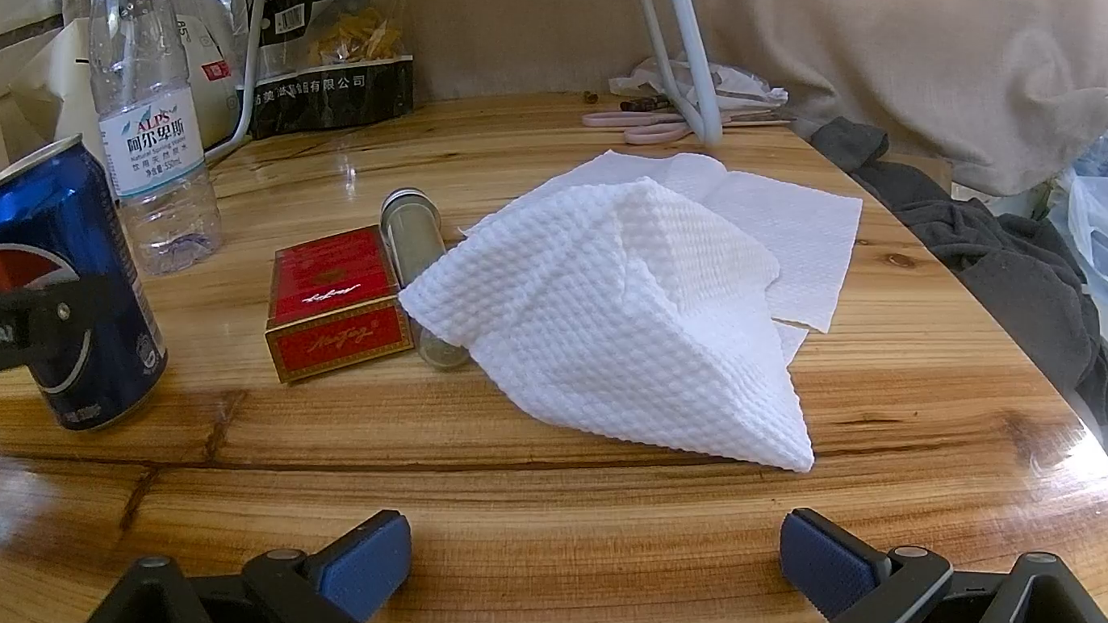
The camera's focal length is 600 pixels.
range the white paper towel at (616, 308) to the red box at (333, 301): 116 mm
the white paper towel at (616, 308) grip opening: 70 mm
